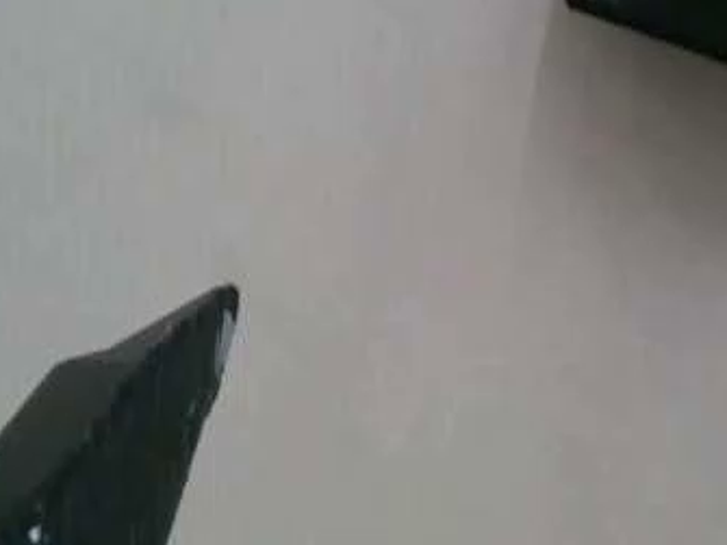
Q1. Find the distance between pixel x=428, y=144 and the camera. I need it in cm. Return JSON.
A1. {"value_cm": 34.9}

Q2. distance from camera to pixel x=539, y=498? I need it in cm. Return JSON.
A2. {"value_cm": 41.8}

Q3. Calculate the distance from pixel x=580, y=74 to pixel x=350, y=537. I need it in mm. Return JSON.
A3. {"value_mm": 242}

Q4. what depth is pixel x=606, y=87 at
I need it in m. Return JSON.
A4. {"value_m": 0.338}

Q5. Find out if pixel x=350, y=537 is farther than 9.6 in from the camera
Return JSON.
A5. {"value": true}

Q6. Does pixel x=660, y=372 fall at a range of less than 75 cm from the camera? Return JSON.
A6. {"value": true}

